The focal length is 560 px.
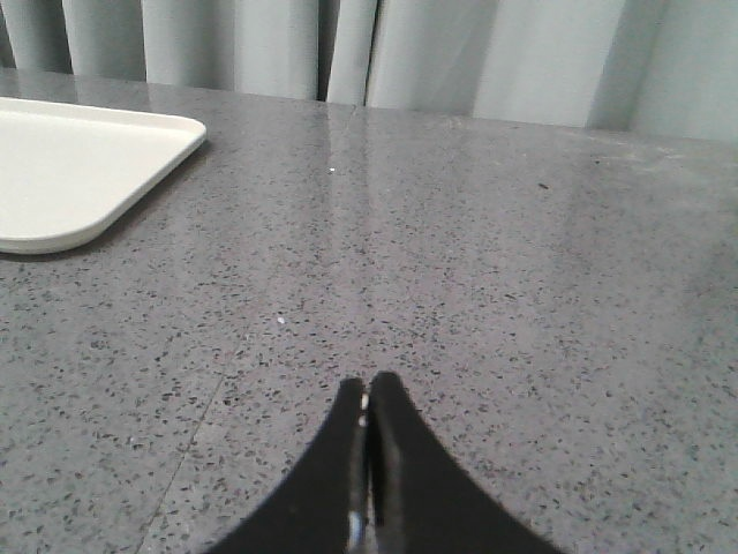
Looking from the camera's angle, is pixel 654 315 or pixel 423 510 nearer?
pixel 423 510

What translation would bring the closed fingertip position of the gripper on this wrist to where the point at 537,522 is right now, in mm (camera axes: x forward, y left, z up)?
(57, -50, -47)

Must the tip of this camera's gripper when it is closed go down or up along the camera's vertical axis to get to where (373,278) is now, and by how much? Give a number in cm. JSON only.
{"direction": "up", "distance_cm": 2.5}

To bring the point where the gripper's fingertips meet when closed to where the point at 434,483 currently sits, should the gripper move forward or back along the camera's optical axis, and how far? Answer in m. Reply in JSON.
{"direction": "back", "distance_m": 0.042}

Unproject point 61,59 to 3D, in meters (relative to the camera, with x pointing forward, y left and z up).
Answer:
(0.652, 0.356, 0.235)

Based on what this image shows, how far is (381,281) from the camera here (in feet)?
0.954

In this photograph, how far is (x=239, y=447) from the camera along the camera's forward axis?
19.1 cm

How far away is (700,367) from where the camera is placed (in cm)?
24.7

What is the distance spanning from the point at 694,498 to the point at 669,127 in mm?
500

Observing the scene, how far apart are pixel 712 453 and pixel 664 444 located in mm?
16

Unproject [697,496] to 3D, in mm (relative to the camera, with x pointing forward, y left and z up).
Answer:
(186, -106, -76)

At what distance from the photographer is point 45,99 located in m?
0.536

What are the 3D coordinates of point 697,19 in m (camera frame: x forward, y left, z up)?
(0.536, -0.305, 0.231)

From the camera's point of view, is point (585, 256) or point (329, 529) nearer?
point (329, 529)

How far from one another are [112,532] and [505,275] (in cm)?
21.7

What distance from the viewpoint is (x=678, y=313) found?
284 millimetres

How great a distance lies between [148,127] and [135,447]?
1.137 feet

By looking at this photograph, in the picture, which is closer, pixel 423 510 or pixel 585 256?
pixel 423 510

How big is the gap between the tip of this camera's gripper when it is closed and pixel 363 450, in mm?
32

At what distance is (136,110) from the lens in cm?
53.0

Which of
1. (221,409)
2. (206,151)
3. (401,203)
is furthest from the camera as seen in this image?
(206,151)

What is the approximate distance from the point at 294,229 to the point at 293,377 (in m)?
0.133

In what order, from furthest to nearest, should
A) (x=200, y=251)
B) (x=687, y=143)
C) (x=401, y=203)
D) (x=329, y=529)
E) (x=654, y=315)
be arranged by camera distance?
(x=687, y=143) > (x=401, y=203) > (x=200, y=251) > (x=654, y=315) > (x=329, y=529)

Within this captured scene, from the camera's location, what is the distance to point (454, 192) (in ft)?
1.335

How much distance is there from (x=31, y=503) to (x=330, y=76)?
0.520 metres

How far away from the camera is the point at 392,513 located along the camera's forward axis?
0.231 feet

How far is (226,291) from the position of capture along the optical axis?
0.272 meters
